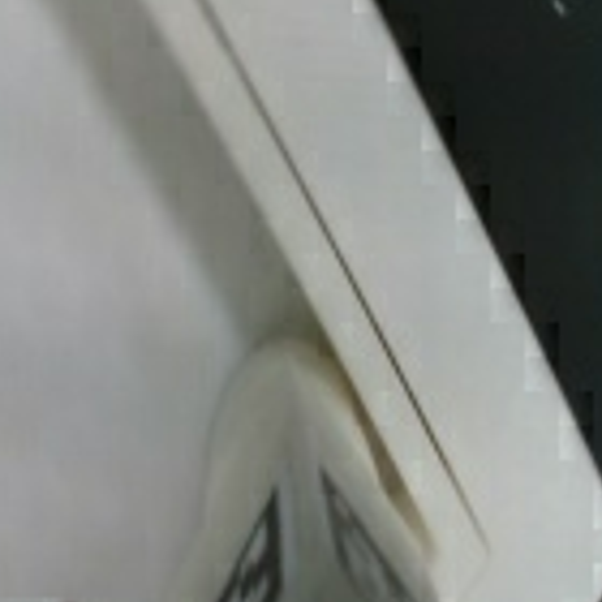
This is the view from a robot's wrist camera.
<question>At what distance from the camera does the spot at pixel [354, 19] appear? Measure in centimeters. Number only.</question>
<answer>11.2</answer>
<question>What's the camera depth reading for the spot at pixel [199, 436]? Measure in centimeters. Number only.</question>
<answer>14.4</answer>
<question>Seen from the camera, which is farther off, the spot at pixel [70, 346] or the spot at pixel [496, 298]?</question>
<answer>spot at pixel [70, 346]</answer>
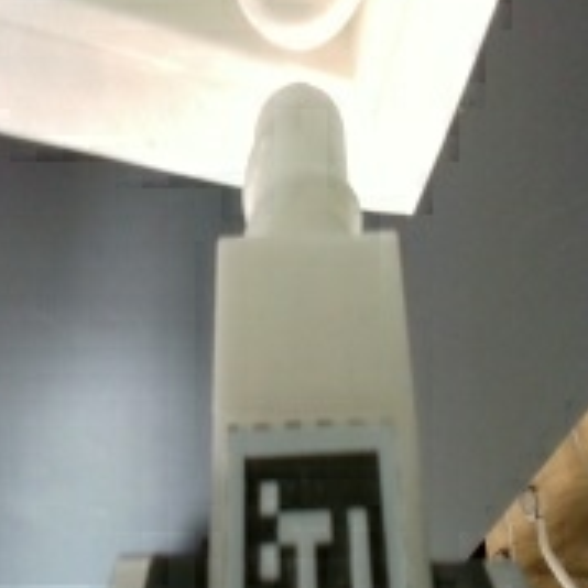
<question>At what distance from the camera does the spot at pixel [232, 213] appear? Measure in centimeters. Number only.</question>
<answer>19.5</answer>
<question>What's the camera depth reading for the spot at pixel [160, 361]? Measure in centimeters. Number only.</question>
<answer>23.8</answer>
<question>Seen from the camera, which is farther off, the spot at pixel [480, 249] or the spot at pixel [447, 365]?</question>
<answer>spot at pixel [447, 365]</answer>
